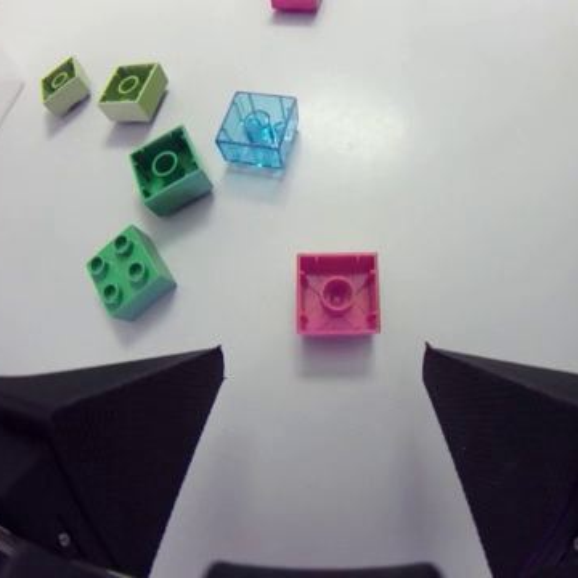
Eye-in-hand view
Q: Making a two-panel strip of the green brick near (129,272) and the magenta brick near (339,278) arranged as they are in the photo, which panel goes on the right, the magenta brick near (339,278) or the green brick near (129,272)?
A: the magenta brick
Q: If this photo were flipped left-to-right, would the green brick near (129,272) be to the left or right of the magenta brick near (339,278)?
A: right
